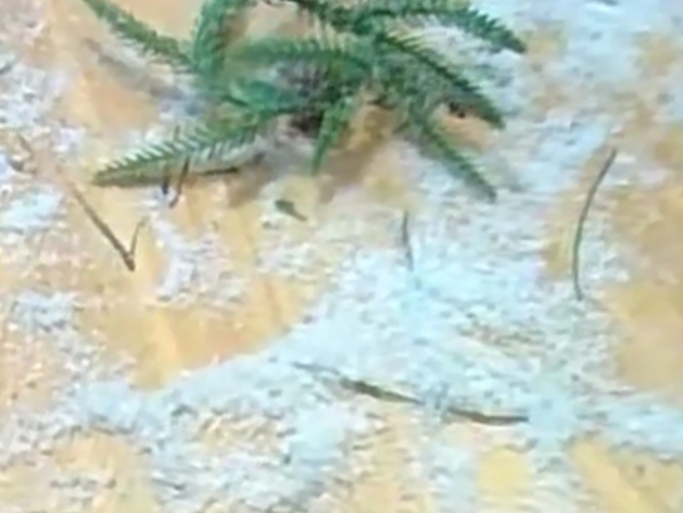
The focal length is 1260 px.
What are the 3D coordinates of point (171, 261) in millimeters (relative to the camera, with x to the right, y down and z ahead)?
(-48, 1, 356)

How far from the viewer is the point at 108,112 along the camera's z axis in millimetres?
403

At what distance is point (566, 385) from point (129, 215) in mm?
131

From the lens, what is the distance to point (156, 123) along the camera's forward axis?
0.400m

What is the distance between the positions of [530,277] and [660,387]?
4.7 centimetres

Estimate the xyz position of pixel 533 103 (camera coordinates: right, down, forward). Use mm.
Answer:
(63, -51, 429)

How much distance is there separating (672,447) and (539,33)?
0.179 meters

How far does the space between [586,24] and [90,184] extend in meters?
0.198

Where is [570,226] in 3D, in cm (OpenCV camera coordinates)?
(6.7, -0.9, 38.5)

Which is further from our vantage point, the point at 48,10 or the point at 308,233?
the point at 48,10

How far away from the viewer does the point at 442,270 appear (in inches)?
14.33

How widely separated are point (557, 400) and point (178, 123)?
0.485 feet

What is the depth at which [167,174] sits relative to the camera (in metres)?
0.380

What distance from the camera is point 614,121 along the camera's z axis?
1.402 ft

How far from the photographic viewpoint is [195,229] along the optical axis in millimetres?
368

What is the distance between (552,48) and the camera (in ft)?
1.490

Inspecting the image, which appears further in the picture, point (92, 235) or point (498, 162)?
point (498, 162)

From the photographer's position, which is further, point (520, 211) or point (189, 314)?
point (520, 211)

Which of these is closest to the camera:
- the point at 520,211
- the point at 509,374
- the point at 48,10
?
the point at 509,374

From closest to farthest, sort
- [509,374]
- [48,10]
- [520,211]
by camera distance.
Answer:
[509,374] < [520,211] < [48,10]

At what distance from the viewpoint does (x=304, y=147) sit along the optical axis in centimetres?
39.4

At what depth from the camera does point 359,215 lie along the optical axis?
38.0cm

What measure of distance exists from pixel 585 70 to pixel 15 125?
0.647 feet
